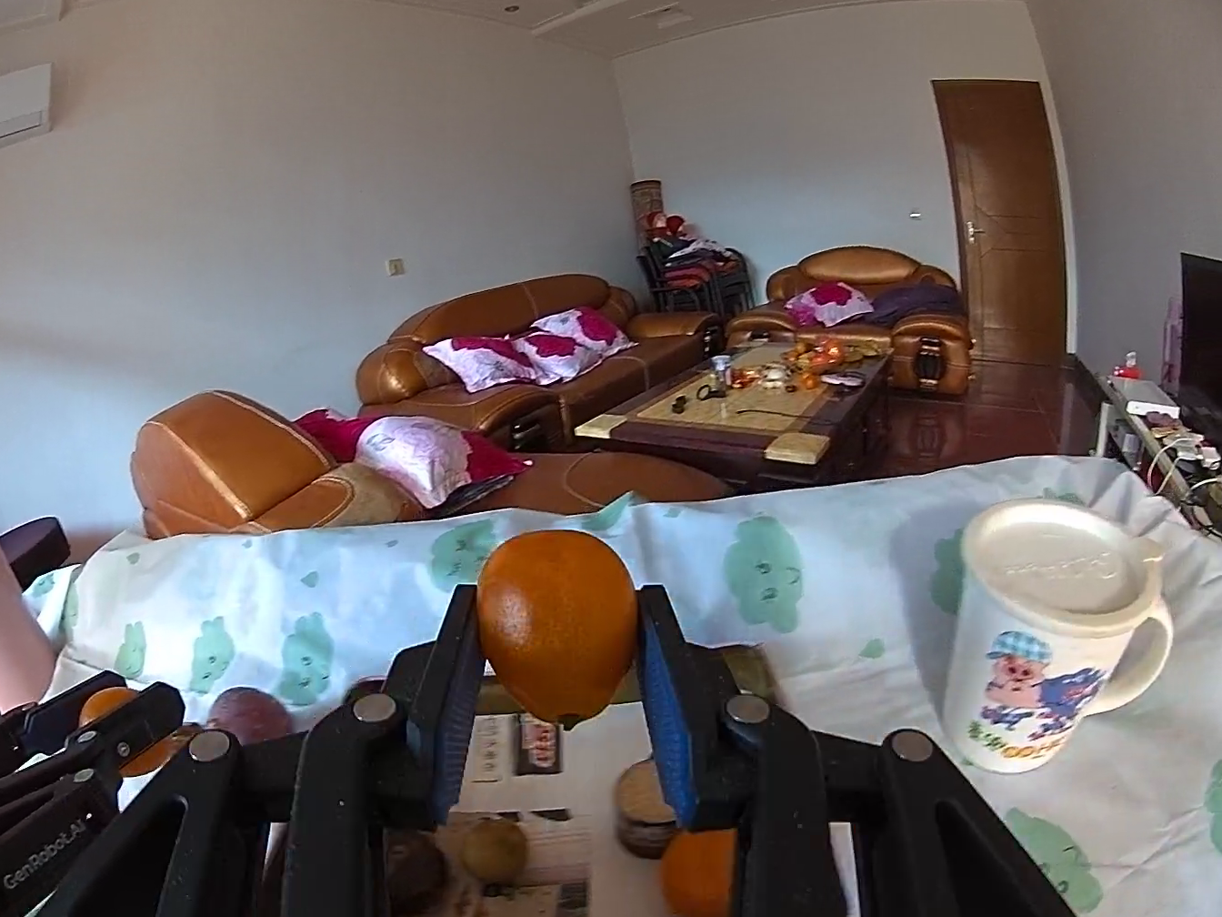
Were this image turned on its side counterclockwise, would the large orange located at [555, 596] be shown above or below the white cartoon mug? below
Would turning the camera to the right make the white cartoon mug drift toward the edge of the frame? no
